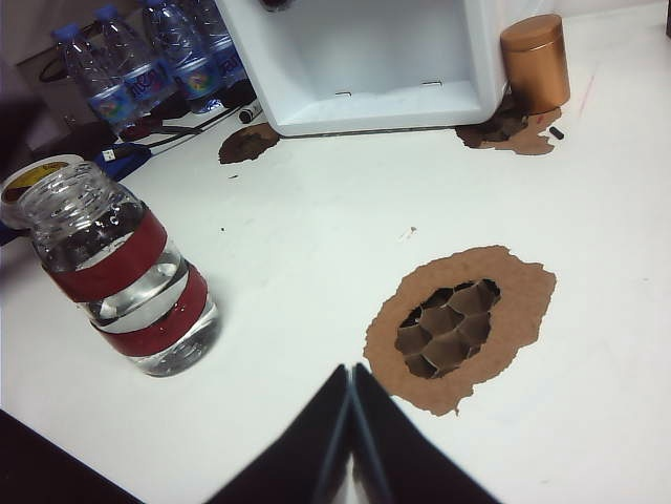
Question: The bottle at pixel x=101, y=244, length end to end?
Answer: ~5.3 in

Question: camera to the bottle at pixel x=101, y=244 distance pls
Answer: ~9.8 in

